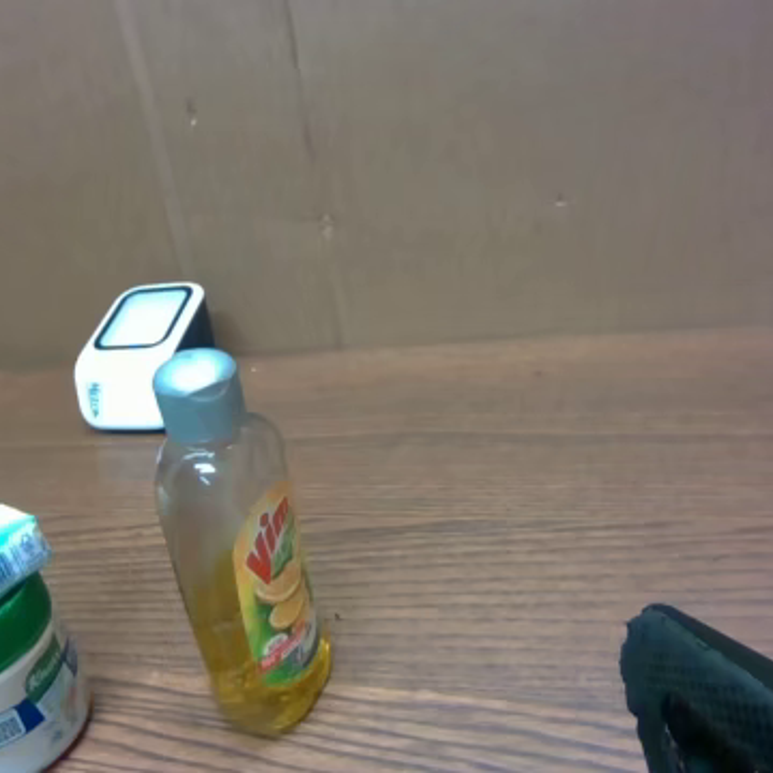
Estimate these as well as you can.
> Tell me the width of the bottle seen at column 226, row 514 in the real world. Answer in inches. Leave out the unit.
1.9
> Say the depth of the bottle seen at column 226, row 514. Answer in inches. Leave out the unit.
10.0
